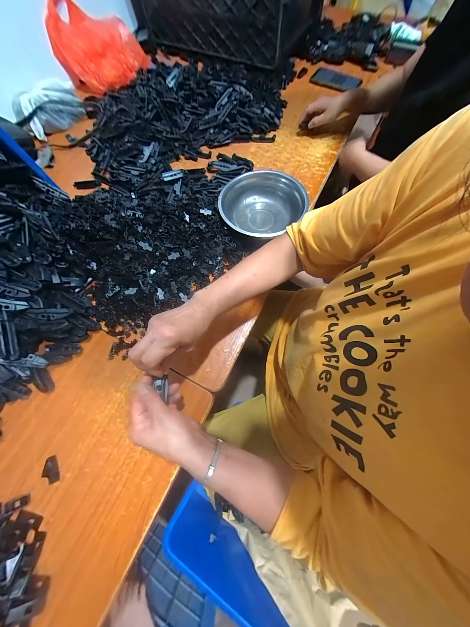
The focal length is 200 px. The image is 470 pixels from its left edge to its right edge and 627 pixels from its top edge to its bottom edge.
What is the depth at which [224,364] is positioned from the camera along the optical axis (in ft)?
1.294

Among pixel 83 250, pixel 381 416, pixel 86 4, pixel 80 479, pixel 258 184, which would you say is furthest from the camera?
pixel 86 4

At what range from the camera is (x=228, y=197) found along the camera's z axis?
507 mm

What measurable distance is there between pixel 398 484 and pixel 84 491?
1.511ft

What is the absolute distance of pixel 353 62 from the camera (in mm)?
776

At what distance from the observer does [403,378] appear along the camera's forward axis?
19.4 cm

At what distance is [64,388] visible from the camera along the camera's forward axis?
0.396 metres

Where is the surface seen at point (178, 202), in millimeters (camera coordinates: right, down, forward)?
(-135, -264, 474)

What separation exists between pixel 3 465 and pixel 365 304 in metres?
0.654

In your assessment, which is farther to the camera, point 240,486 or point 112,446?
point 112,446

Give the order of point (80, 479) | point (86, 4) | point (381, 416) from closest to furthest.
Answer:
point (381, 416), point (80, 479), point (86, 4)

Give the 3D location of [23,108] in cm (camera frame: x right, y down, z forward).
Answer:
(-65.8, -63.8, 61.9)

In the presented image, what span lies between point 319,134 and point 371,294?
69.0 cm

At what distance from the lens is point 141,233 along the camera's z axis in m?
0.412

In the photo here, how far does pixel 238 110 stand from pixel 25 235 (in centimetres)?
67.5

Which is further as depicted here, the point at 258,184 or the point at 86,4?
the point at 86,4

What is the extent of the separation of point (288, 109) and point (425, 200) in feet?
2.570

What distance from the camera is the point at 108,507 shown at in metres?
0.329

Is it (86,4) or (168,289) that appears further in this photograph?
(86,4)

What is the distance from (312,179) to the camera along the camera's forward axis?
568 millimetres

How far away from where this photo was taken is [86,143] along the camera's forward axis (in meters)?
0.644

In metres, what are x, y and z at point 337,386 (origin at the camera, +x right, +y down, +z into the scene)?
(0.137, 0.097, 0.265)

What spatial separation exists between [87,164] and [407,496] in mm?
947
